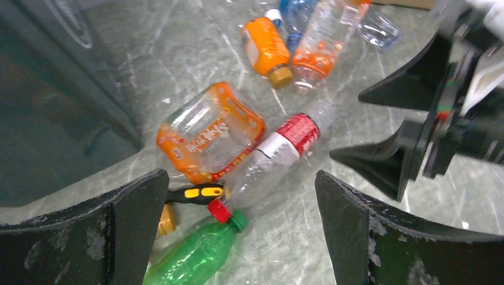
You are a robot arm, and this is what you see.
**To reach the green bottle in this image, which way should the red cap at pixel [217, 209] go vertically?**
down

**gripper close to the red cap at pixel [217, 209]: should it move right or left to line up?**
left

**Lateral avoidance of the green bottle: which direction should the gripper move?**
right

